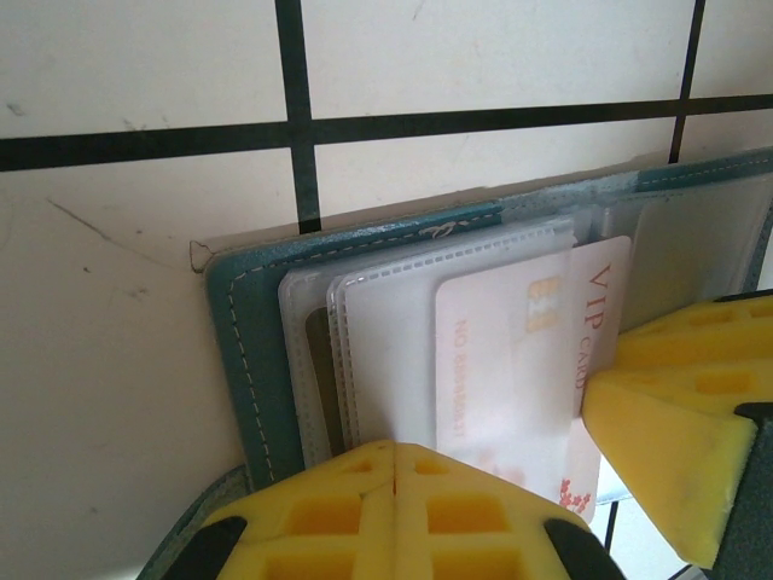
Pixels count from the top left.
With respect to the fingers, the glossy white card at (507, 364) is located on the right.
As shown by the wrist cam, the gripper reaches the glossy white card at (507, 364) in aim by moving up.
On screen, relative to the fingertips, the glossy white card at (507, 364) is higher.
